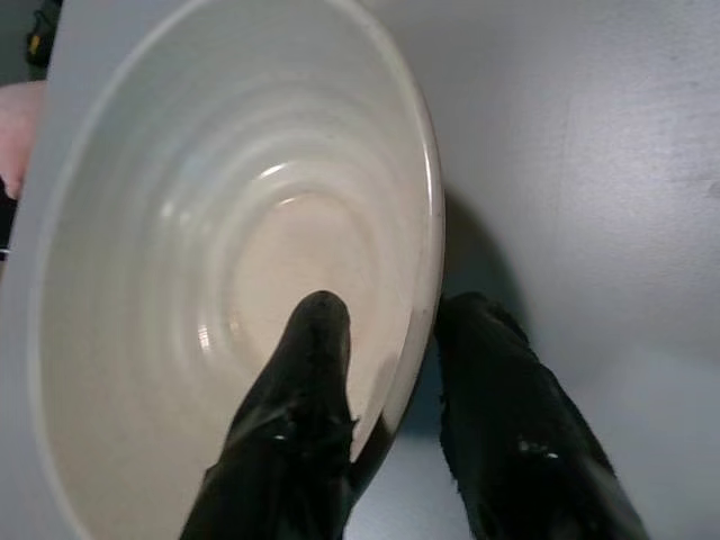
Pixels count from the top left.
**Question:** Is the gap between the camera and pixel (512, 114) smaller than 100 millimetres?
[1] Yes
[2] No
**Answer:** 2

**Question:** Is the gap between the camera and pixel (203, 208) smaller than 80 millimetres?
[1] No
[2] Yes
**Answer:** 1

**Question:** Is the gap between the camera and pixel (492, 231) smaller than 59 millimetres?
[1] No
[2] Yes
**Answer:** 1

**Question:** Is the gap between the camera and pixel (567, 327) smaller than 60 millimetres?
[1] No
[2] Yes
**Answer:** 1

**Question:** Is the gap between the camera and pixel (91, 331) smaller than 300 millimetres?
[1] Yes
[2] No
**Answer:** 1

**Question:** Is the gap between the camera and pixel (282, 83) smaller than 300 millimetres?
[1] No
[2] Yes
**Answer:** 2

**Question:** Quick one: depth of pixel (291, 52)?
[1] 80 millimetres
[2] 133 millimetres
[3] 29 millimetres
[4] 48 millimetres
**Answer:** 2

